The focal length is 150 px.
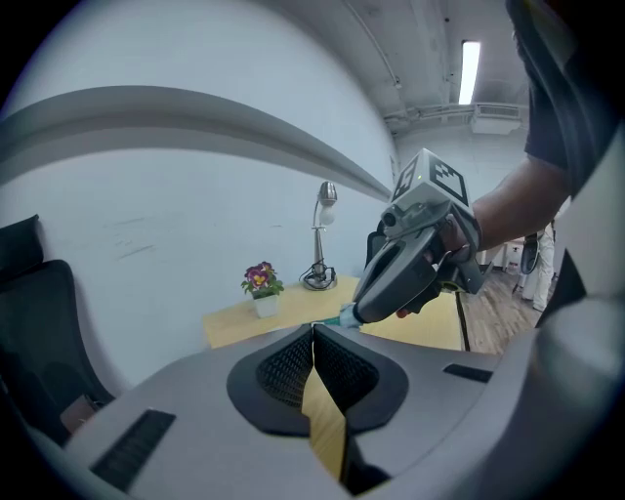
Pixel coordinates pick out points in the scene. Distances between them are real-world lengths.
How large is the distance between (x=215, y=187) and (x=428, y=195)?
26.88 inches

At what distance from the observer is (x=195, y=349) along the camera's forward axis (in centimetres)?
46.4

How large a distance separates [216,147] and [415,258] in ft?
2.519

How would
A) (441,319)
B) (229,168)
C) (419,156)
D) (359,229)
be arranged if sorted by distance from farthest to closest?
(359,229) → (229,168) → (441,319) → (419,156)

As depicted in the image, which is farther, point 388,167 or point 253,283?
point 388,167

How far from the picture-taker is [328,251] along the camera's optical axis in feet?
3.794

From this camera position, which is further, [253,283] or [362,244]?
[362,244]

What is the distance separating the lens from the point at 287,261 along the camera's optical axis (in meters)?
0.845

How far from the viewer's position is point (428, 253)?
4.56 inches

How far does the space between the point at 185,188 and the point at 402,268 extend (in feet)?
2.244

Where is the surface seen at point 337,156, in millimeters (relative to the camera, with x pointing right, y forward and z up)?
(193, 1004, 717)

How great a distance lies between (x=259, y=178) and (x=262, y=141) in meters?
0.216

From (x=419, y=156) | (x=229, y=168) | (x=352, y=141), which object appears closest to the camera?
(x=419, y=156)

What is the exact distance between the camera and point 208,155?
18.58 inches

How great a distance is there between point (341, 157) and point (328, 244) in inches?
27.26

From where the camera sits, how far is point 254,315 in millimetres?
404

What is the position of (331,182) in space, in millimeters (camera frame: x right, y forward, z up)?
(159, 1135, 561)

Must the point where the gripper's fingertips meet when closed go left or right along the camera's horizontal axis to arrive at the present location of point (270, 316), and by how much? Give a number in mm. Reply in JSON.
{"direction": "left", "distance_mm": 128}

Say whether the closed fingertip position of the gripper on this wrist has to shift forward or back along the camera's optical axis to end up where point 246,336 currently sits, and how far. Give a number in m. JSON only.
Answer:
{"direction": "forward", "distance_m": 0.204}

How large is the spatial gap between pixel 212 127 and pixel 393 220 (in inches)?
30.74

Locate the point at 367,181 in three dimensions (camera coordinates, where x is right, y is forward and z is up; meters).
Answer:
(0.691, 1.669, 0.866)

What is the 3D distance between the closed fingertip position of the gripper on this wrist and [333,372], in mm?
42

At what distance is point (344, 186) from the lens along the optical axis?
4.259ft

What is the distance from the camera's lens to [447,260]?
125mm

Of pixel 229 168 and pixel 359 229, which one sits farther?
pixel 359 229

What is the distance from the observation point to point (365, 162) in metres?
1.334

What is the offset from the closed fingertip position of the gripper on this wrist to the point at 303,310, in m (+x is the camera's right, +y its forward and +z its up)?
(-0.035, 0.323, -0.130)
